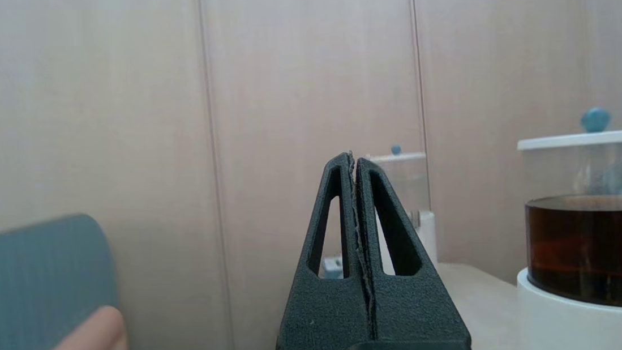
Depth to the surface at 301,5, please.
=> 1.4 m
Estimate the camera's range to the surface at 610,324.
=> 0.4 m
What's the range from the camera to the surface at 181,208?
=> 1.3 m
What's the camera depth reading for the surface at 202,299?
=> 1.4 m
